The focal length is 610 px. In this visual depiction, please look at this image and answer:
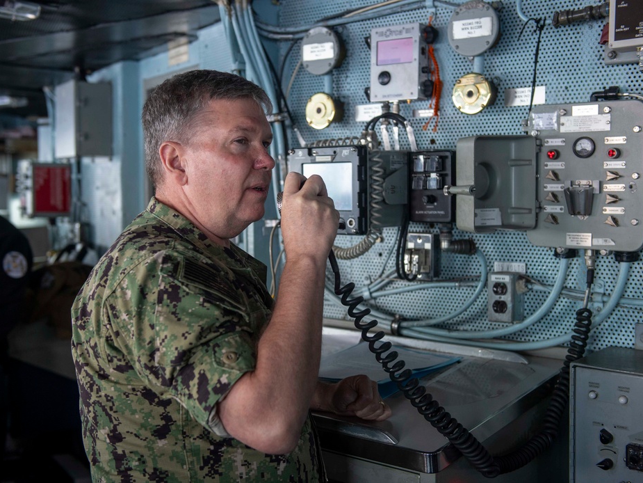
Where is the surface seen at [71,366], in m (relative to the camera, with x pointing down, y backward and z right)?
(0.77, -3.75, -1.54)

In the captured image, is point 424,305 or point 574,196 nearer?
point 574,196

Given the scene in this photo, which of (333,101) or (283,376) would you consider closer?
(283,376)

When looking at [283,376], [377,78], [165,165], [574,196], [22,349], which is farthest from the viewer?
[22,349]

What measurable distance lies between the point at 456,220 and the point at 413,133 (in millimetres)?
480

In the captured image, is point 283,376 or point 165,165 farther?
point 165,165

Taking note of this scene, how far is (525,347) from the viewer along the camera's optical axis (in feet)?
6.74

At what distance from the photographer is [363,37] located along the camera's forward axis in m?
2.46

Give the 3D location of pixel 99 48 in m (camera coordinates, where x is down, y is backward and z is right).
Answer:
(-1.14, -3.61, -1.32)

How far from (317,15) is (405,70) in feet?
1.89

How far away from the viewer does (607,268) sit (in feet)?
6.44

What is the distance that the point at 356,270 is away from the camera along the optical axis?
8.33 feet

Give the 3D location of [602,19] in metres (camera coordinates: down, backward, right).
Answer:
(-0.70, -1.91, 0.89)

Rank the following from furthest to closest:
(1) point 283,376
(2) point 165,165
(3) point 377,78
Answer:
(3) point 377,78
(2) point 165,165
(1) point 283,376

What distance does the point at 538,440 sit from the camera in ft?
5.73

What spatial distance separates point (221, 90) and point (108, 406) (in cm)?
70

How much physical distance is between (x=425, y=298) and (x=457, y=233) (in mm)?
289

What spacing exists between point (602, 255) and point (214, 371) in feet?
4.71

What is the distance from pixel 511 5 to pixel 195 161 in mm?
1360

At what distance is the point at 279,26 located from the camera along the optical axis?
8.86 feet

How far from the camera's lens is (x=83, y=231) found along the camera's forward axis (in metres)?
4.28

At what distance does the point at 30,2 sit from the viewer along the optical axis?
271 centimetres

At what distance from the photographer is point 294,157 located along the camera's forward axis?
7.02 feet
